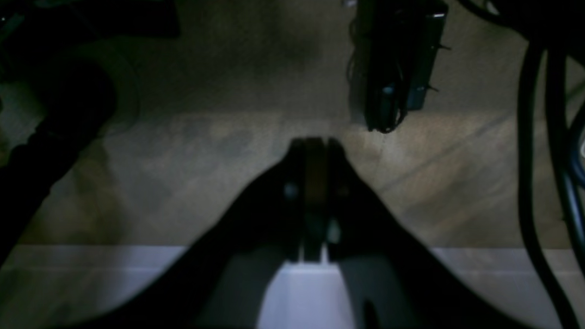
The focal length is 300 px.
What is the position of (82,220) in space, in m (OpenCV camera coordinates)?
(-0.692, 0.186, 1.006)

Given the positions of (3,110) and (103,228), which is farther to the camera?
(103,228)

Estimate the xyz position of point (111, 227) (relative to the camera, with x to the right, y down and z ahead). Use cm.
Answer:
(-61.0, 21.4, 102.3)

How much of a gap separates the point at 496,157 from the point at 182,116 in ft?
2.63

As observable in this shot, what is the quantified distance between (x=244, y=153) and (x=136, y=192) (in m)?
0.38

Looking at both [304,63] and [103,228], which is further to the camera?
[103,228]

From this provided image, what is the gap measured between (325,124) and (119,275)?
0.84m

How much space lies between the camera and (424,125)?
2.316ft

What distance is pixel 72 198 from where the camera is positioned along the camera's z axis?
0.93 metres

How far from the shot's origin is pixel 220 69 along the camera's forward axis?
0.64m

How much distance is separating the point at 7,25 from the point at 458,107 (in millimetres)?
946

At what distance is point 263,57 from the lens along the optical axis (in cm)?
62.3

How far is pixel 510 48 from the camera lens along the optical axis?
576mm

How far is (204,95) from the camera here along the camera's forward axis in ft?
2.25

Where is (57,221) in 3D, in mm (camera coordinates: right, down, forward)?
(-780, 191, 1014)

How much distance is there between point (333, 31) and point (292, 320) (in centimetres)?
73.9

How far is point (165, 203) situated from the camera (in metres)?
0.93

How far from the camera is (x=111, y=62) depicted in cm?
64.9

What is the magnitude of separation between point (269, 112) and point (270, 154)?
0.12 metres

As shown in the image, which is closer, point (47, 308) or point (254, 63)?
point (254, 63)

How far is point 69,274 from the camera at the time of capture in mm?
991
